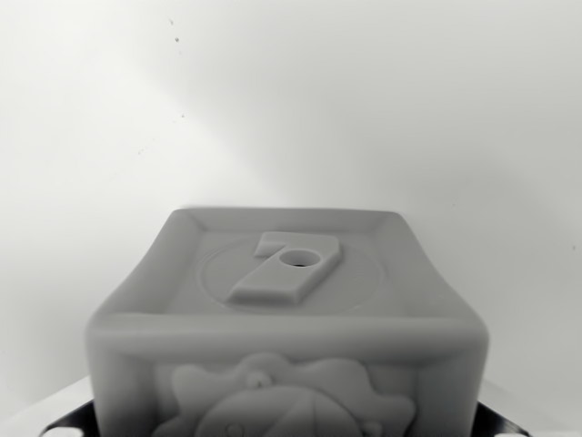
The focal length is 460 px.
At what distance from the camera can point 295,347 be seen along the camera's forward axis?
0.067 metres

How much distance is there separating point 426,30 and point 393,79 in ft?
0.041

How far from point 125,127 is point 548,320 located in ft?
0.389

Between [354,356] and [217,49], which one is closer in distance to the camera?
[354,356]

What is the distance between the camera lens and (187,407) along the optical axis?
2.82 inches

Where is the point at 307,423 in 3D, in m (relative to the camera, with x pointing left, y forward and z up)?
(-0.001, 0.071, -0.031)

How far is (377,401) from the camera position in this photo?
0.236ft

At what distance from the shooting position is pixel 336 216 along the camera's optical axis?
114 millimetres

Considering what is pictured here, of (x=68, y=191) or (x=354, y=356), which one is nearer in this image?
(x=354, y=356)

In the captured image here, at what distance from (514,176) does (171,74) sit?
0.085 metres

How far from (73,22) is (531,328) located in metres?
0.135

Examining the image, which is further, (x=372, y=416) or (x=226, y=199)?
(x=226, y=199)

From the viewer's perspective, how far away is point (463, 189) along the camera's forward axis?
0.372 ft

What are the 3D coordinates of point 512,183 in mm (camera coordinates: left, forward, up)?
(-52, 113, 9)

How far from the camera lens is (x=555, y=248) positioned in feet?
0.385

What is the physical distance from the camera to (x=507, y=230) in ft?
0.381

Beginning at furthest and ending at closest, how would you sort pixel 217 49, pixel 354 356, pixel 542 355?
pixel 542 355, pixel 217 49, pixel 354 356

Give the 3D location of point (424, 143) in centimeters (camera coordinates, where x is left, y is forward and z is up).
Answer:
(-3.0, 11.0, 1.8)

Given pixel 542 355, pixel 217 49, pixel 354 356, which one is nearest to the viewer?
pixel 354 356

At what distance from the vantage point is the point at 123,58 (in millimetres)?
106

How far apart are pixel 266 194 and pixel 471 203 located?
1.99 inches

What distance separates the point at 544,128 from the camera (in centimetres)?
10.9

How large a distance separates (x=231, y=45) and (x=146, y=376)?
0.073 metres
